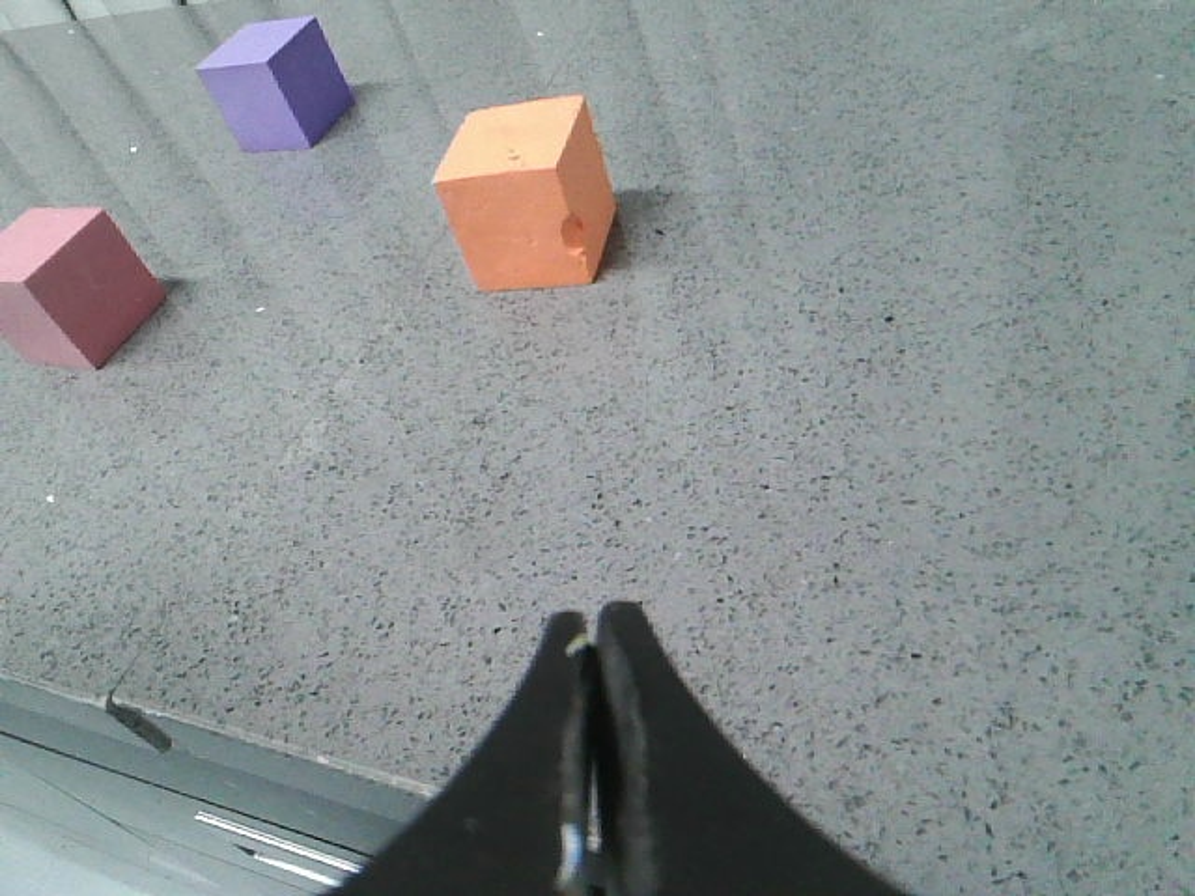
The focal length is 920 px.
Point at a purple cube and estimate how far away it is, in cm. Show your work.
Location: (275, 83)
Edge pixels: (223, 114), (333, 59)
Size in the image = √((333 - 223)² + (114 - 59)²) = 123 px
True size ≈ 8.1 cm
Distance = focal length · true size / size in the image = 920 · 8.1 / 123 = 60.6 cm
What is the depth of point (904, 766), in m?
0.24
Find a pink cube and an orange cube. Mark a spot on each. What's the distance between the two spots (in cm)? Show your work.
Pink cube: pixel (77, 288), depth ≈ 46.7 cm
Orange cube: pixel (520, 182), depth ≈ 39.2 cm
Difference across the image ≈ 23.1 cm
Depth difference = 46.7 - 39.2 = 7.5 cm
Distance = √(difference across the image² + depth difference²) = √(23.1² + 7.5²) = 24.3 cm
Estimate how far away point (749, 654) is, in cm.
27.7
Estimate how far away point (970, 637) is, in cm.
26.3
